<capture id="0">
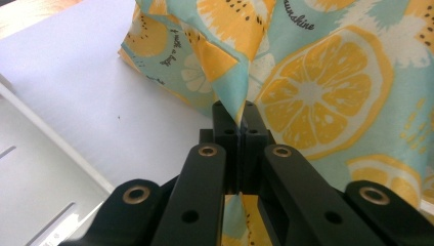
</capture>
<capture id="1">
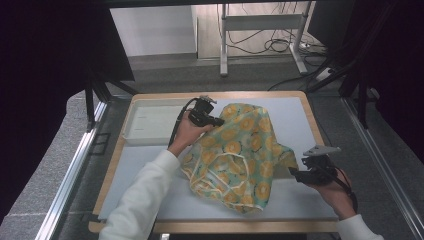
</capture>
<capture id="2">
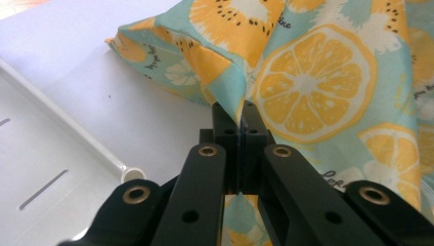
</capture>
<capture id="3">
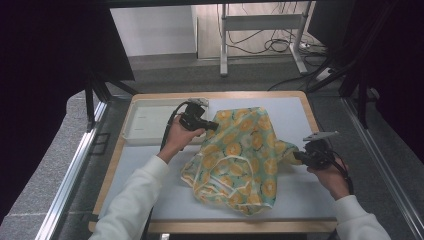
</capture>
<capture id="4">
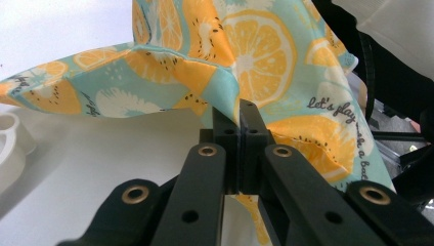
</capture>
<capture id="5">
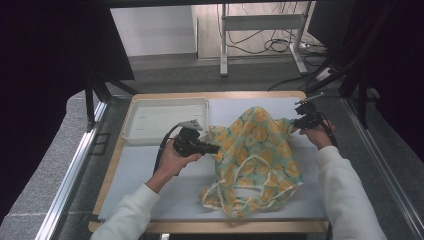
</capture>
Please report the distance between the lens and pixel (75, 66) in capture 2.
214 mm

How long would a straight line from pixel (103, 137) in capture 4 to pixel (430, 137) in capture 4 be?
523 mm

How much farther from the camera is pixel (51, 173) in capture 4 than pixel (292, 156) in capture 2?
100 mm

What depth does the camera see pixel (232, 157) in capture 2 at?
91 mm

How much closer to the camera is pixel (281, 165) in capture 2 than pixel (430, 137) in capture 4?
325 mm

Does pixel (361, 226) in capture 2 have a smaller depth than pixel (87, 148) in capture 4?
yes

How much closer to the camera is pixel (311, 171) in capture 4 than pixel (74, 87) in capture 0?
131 mm

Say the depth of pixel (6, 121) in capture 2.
176 mm

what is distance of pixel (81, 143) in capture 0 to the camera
178 mm

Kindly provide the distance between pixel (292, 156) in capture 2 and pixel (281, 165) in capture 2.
8 mm

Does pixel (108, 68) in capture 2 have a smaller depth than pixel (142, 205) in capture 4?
no

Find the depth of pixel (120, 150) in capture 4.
204 mm

